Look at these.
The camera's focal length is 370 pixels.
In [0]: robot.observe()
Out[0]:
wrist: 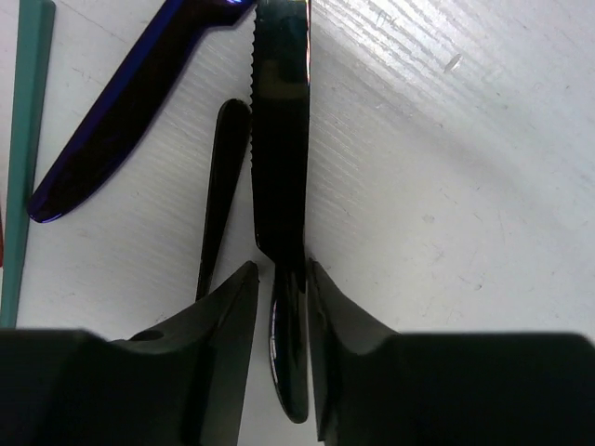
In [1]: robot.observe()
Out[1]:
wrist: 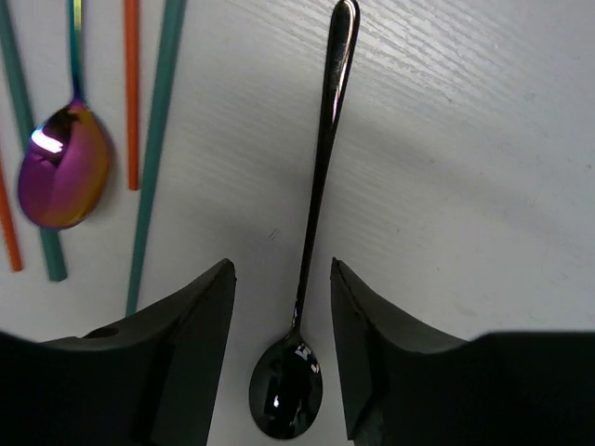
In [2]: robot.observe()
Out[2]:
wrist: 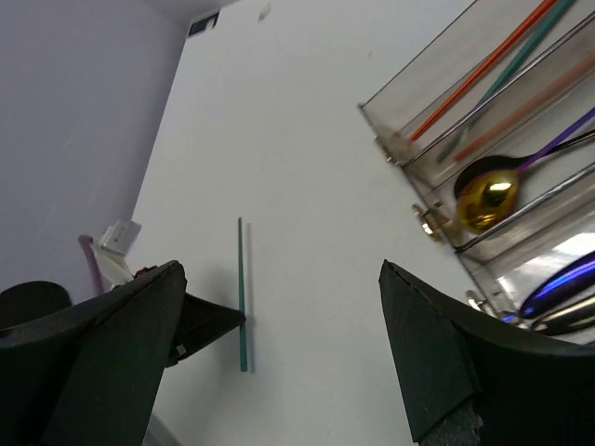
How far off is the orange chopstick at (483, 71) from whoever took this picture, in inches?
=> 12.5 in.
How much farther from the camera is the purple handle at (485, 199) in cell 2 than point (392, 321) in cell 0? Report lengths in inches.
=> 4.7 in.
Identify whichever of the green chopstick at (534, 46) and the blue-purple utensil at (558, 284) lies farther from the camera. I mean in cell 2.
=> The green chopstick.
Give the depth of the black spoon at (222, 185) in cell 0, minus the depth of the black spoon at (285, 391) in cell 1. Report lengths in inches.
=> -2.3 in.
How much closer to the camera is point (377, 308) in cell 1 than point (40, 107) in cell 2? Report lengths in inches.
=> 22.0 in.
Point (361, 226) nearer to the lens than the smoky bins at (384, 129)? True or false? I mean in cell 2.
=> False.
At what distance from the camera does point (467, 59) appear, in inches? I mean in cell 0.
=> 4.5 in.
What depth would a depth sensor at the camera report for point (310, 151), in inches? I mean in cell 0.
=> 5.0 in.
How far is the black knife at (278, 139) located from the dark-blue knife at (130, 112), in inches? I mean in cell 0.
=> 1.9 in.
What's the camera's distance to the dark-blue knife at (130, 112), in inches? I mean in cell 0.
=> 4.7 in.
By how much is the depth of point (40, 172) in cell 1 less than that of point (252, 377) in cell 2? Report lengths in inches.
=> 10.7 in.
